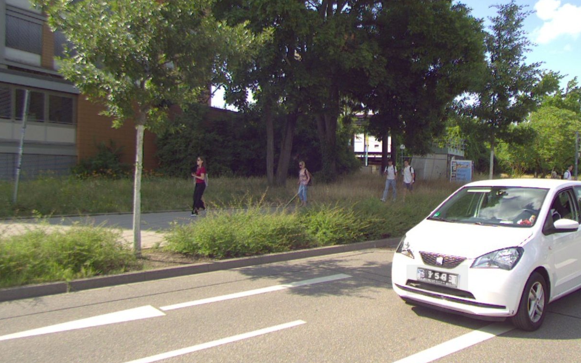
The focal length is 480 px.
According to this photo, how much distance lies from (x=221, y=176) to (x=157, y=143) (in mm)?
6607

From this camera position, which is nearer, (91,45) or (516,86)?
(91,45)

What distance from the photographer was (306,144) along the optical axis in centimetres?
3041

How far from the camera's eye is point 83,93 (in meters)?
8.23

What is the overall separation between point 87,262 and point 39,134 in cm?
1835

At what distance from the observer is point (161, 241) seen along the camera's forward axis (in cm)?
886

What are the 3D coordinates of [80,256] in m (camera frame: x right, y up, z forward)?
(-2.94, -1.02, 7.07)

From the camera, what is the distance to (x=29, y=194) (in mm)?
13683

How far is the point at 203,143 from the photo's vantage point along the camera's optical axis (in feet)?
88.9

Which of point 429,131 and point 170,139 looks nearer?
point 429,131

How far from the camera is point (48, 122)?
23048mm

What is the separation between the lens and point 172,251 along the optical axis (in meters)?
8.62

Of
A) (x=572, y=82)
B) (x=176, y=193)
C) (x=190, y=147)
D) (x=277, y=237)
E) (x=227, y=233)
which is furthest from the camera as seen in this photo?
(x=572, y=82)

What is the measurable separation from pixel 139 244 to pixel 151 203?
7084mm

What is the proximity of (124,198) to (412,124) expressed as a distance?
58.9ft

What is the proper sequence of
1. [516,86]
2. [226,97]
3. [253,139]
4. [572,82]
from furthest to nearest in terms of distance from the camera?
[572,82]
[253,139]
[226,97]
[516,86]

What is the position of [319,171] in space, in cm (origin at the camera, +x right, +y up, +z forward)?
(168, 55, 2648)

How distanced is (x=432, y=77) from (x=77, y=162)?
56.3 ft

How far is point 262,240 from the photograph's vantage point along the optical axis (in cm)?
880

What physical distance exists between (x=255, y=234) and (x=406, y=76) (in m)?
12.7

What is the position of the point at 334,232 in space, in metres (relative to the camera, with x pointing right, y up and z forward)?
(0.93, -1.02, 9.85)

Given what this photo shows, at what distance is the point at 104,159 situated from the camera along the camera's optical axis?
78.6ft

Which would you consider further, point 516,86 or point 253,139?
point 253,139
